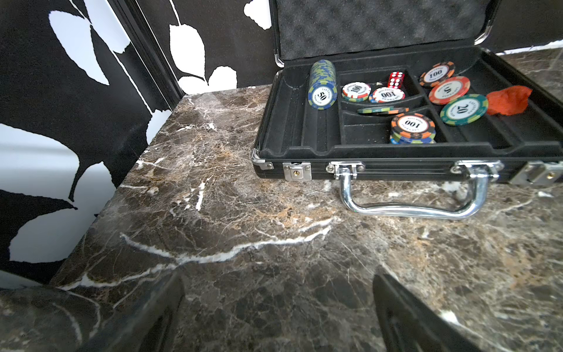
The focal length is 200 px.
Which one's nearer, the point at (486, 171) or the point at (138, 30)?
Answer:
The point at (486, 171).
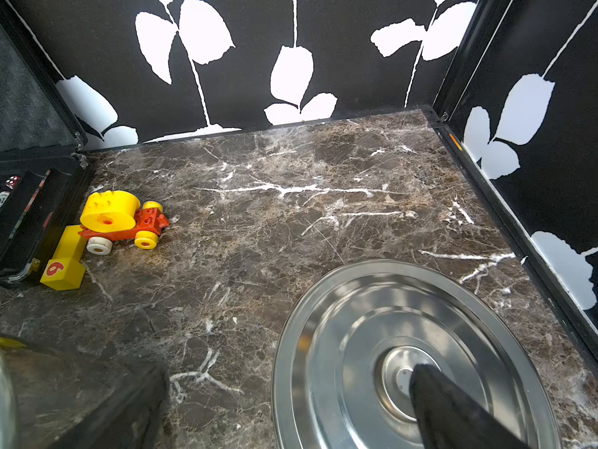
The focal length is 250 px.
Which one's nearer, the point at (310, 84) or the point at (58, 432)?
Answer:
The point at (58, 432).
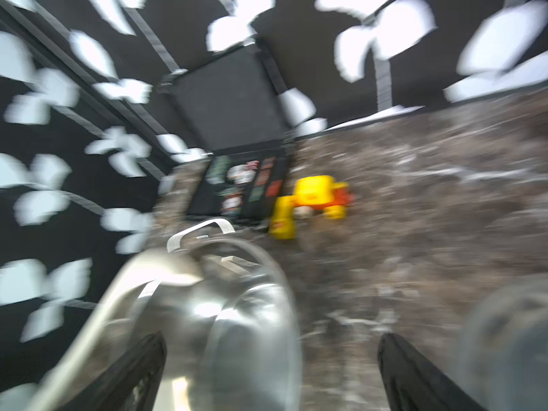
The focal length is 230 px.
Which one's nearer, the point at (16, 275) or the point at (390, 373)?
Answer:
The point at (390, 373).
